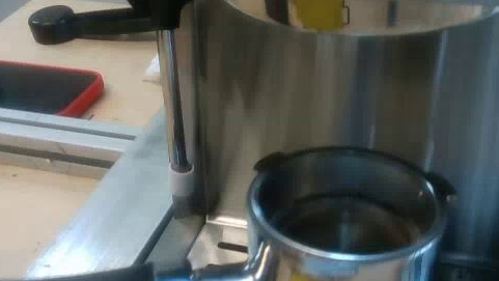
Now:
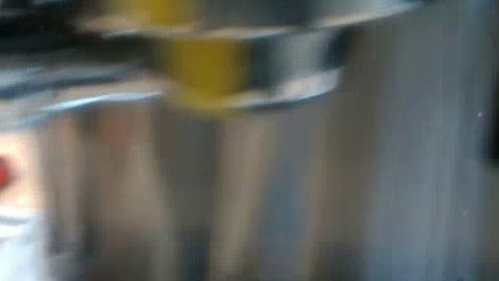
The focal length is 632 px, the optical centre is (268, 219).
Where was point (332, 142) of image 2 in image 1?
[423, 78]
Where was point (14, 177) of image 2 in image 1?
[105, 93]
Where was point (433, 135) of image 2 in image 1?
out of view
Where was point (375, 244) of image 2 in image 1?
[454, 165]
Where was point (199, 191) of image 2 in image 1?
[303, 119]
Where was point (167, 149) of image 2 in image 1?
[277, 83]
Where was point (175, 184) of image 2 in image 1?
[282, 112]
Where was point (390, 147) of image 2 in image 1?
[475, 83]
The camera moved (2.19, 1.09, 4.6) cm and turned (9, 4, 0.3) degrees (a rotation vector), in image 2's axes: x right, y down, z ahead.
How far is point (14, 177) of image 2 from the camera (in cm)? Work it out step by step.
Match in image 1: (105, 93)
Lens distortion: small
Without the rotation = (105, 93) rotated by (-9, -4, -0.3) degrees = (60, 193)
Disparity in x = 60 - 14 = 46 px
Pixels from centre = 60 - 268 = -208 px
Depth = (focal length × move right - pixels from centre × move ahead) / disparity = (632 × 2.19 - (-208) × 4.6) / 46 = (1384.08 - (-956.8)) / 46 = 2340.88 / 46 = 50.9 cm
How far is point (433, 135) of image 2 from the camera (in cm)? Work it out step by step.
Match in image 1: out of view, so can't triangulate
Depth by eye ≈ 21.4 cm
